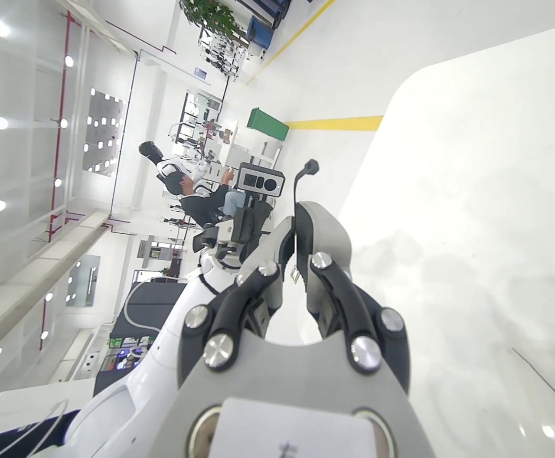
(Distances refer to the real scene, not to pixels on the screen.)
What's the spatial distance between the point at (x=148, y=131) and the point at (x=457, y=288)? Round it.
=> Measured in 3D, the distance from the point at (x=148, y=131) to the point at (x=457, y=288) is 7.9 m.
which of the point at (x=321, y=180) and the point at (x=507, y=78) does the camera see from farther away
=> Checking the point at (x=321, y=180) against the point at (x=507, y=78), the farther from the camera turns out to be the point at (x=321, y=180).
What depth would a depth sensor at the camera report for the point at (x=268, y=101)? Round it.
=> The estimated depth of the point at (x=268, y=101) from the camera is 3.5 m.
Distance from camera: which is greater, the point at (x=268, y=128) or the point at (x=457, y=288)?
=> Between the point at (x=457, y=288) and the point at (x=268, y=128), the one that lies farther from the camera is the point at (x=268, y=128).
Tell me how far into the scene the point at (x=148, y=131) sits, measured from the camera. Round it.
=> The point at (x=148, y=131) sits 6.0 m from the camera.
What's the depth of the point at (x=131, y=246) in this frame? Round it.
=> The scene depth at the point at (x=131, y=246) is 6.2 m.
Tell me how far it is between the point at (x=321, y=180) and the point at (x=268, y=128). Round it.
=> The direct distance between the point at (x=321, y=180) and the point at (x=268, y=128) works out to 1.2 m.
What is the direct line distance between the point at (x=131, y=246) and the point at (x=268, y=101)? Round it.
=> Straight-line distance, the point at (x=131, y=246) to the point at (x=268, y=101): 6.2 m.
